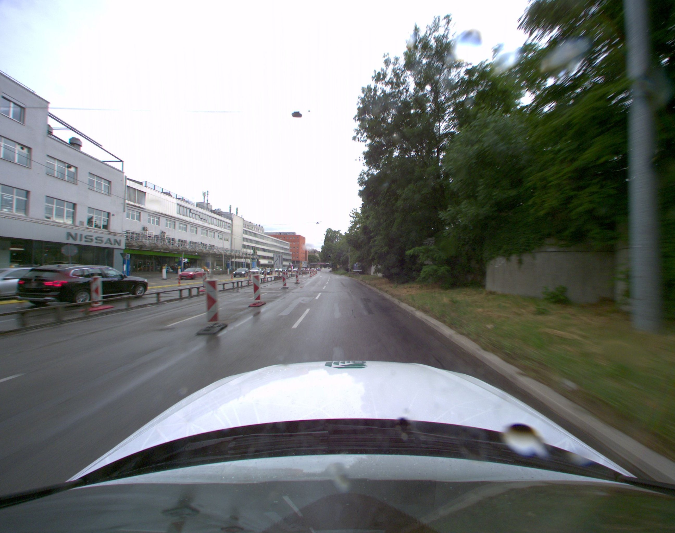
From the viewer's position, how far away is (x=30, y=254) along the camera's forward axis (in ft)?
74.4

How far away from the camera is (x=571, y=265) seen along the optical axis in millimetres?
7312

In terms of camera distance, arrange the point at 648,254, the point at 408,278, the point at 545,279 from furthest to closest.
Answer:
the point at 408,278
the point at 545,279
the point at 648,254

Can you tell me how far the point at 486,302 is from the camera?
754cm

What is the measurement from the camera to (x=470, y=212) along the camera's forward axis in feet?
28.2

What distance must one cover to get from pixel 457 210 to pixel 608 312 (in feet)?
17.5

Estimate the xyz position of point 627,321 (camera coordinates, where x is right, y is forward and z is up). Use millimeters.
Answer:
(5265, 4665, -1031)

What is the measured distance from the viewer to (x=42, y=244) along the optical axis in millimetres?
23408

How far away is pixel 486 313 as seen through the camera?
6299mm

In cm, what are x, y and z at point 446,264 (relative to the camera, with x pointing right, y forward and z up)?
(490, 1188, 5)

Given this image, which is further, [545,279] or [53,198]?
[53,198]

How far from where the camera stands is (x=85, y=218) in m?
27.9

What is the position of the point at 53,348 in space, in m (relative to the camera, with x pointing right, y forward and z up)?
(-5.76, 5.03, -1.65)

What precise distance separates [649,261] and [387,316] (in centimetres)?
566

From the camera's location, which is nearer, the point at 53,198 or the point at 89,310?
the point at 89,310

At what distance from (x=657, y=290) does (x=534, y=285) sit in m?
3.74

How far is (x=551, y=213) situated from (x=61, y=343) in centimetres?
1282

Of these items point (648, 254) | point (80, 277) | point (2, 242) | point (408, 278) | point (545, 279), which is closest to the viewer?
point (648, 254)

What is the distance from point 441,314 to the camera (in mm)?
6934

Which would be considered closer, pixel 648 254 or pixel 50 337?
pixel 648 254

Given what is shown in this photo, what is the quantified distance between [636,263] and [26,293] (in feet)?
54.6

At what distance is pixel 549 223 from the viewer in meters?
7.64

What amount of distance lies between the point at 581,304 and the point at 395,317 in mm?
4914
